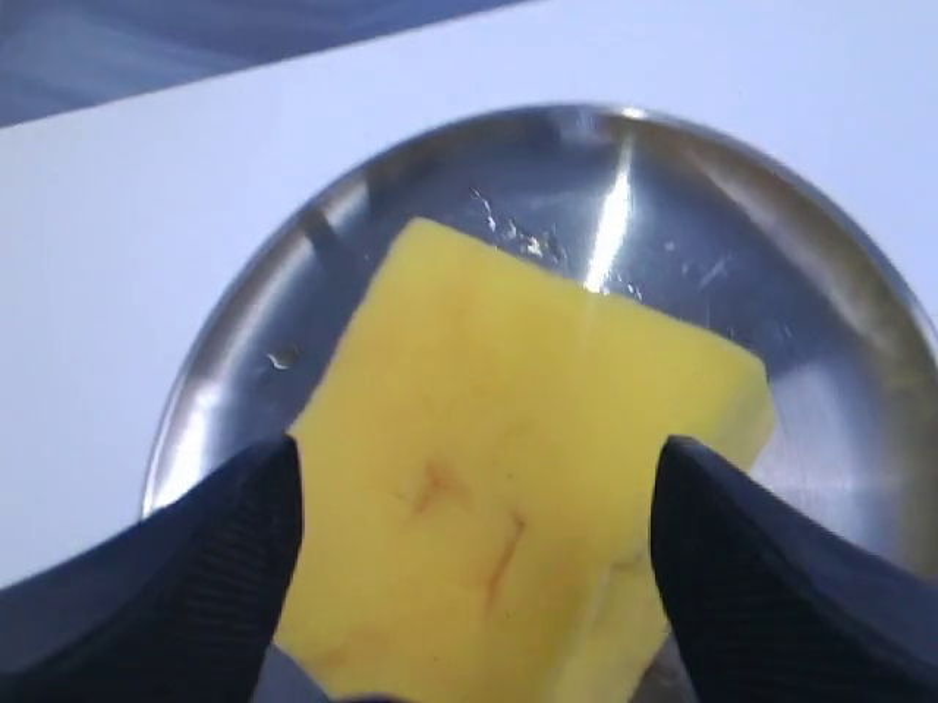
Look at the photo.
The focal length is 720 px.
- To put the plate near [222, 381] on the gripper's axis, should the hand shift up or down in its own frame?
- down
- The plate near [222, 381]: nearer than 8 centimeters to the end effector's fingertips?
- no
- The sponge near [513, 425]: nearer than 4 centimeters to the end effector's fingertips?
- no
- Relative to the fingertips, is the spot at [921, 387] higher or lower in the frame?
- higher
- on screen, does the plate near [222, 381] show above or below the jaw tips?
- above
